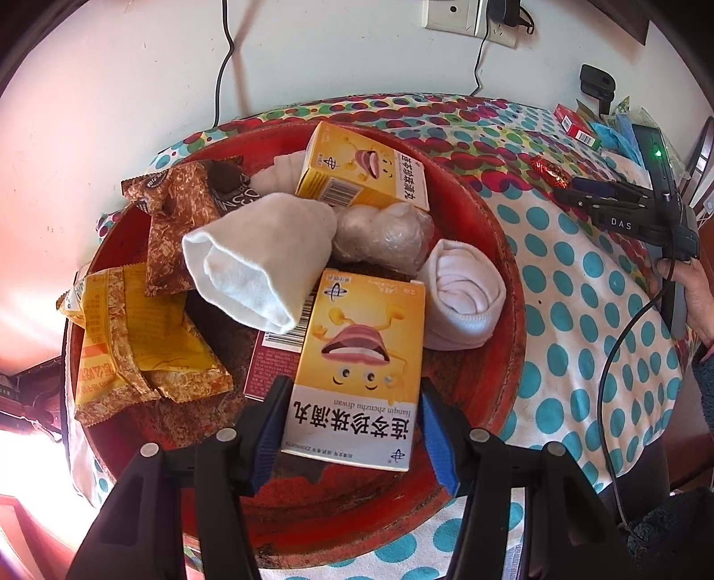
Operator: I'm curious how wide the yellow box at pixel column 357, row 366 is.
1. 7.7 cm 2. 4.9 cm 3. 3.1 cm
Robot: 2
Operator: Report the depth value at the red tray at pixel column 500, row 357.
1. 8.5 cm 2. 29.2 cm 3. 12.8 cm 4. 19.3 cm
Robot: 3
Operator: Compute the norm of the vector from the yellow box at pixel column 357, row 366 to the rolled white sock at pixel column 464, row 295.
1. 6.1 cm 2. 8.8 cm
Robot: 1
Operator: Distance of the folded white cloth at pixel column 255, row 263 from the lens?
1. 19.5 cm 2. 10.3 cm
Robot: 2
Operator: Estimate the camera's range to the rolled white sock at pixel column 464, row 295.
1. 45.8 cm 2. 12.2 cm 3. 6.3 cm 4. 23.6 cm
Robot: 2
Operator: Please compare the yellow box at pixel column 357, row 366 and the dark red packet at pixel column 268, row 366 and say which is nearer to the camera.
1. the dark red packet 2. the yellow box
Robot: 2
